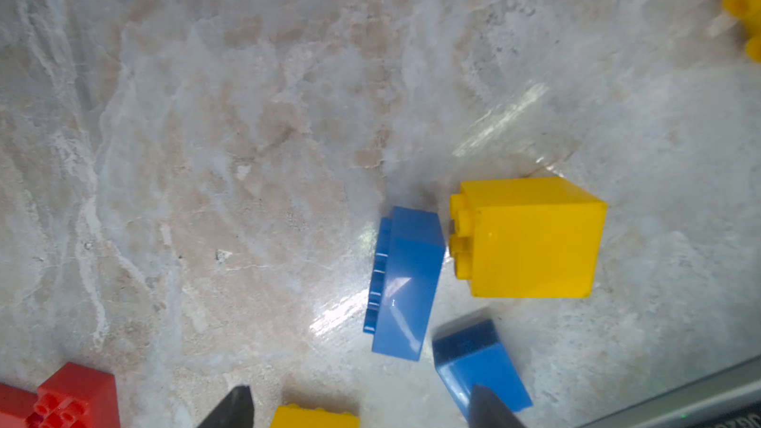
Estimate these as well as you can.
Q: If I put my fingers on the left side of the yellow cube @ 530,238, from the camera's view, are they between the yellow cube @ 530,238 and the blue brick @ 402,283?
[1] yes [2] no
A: [1] yes
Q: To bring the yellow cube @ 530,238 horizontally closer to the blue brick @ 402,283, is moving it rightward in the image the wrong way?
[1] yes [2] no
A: [1] yes
